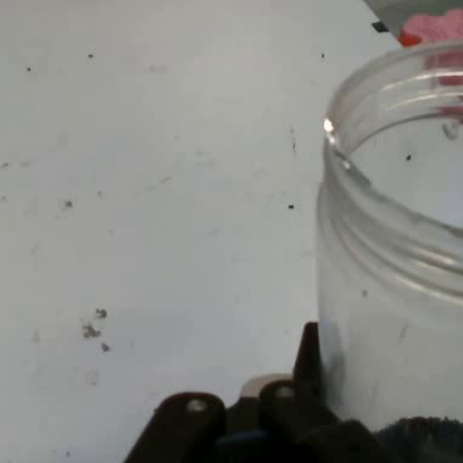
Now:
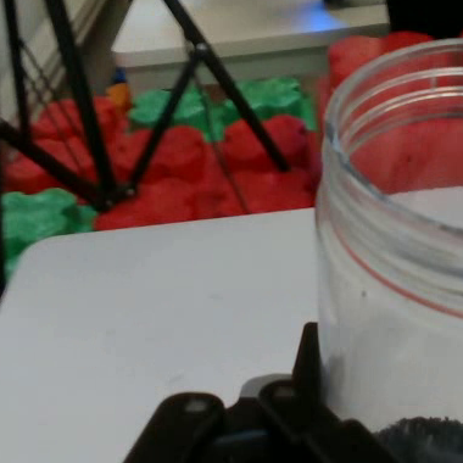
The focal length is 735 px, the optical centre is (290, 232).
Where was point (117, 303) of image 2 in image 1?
out of view
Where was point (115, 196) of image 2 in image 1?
out of view
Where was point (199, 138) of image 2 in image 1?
out of view
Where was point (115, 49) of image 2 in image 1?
out of view
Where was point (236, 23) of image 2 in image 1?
out of view
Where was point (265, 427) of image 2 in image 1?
on the gripper
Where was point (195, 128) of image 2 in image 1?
out of view
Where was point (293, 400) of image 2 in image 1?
on the gripper
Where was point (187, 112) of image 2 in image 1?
out of view
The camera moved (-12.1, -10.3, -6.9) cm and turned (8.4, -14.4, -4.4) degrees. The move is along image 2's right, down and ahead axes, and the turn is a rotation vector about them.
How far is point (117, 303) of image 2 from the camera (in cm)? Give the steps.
In image 1: out of view, so can't triangulate
Depth ≈ 65.2 cm
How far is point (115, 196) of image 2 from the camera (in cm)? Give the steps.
In image 1: out of view, so can't triangulate
Depth ≈ 88.4 cm
